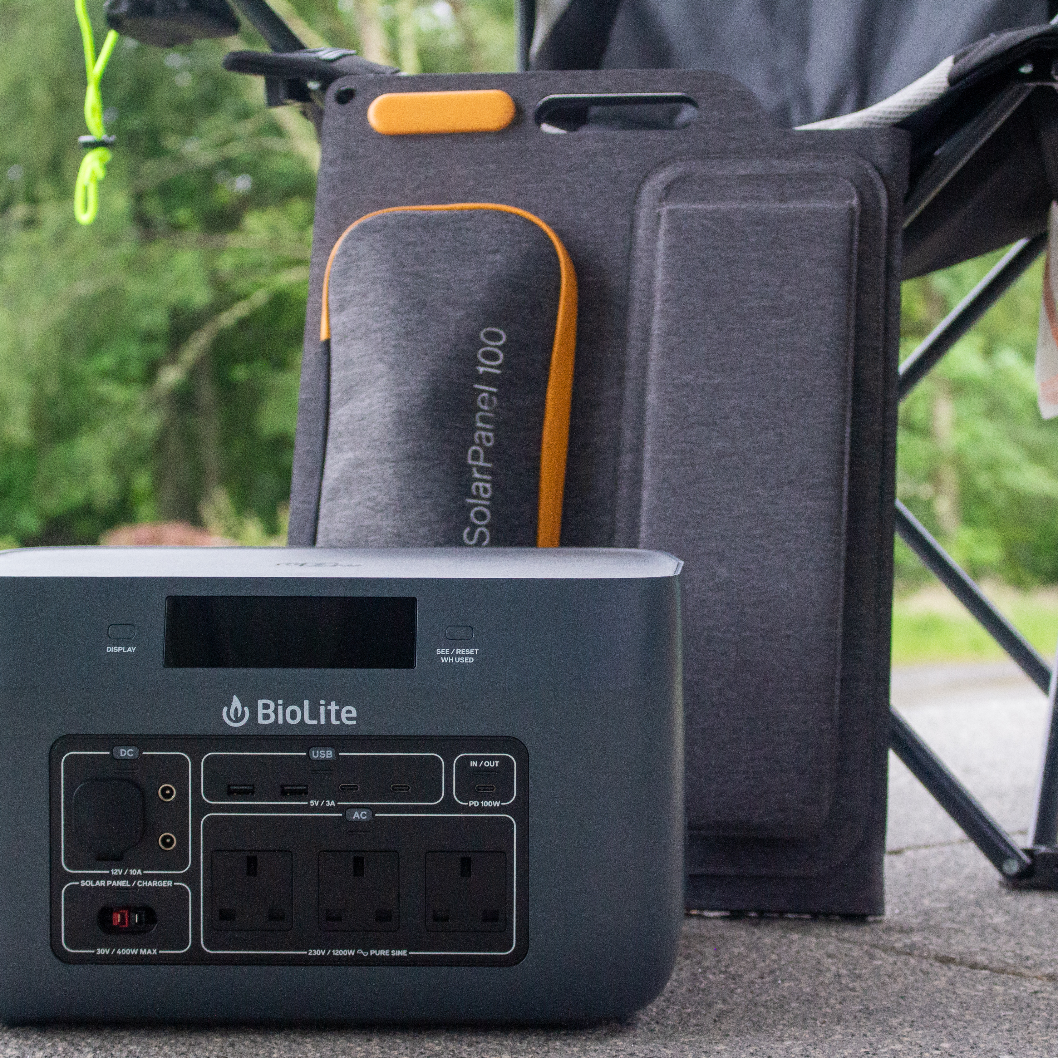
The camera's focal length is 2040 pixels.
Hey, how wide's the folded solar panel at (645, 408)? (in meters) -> 0.410 meters
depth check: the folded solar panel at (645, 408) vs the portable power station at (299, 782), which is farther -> the folded solar panel
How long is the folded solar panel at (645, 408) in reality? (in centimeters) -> 57.6 centimeters
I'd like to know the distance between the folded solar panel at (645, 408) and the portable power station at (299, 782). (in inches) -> 14.4 inches
